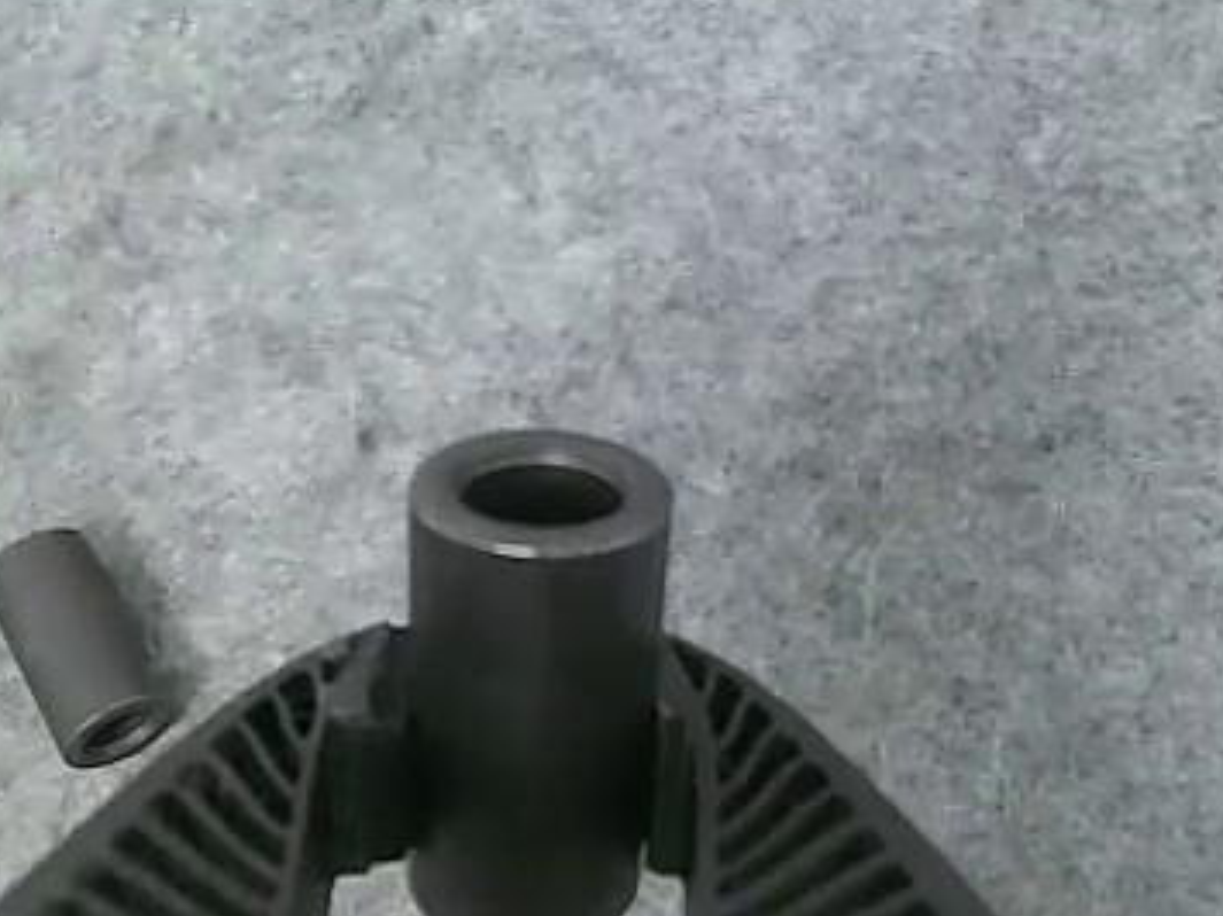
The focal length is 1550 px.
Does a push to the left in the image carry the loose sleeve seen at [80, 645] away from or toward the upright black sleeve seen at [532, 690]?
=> Away from
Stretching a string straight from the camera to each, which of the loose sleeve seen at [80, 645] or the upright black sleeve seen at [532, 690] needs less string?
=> The upright black sleeve
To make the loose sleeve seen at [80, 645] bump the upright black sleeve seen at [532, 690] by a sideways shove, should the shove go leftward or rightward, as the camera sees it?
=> Rightward
